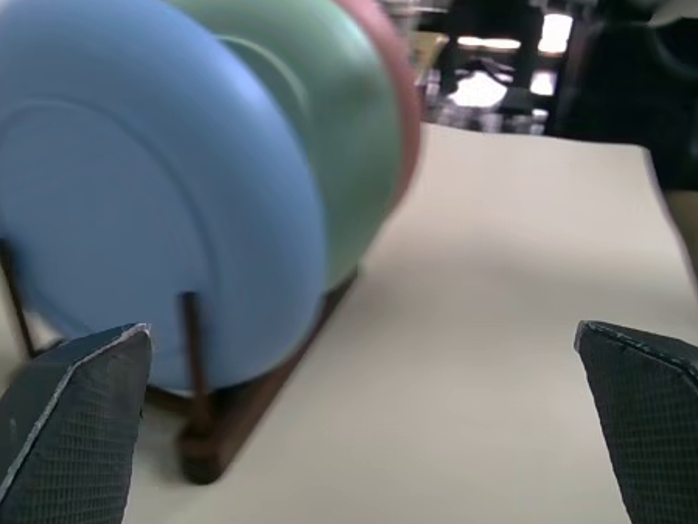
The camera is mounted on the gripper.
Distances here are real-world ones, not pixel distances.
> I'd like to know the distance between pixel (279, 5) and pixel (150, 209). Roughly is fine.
13 cm
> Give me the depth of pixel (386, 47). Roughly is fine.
32 cm
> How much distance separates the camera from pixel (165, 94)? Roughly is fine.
21 cm
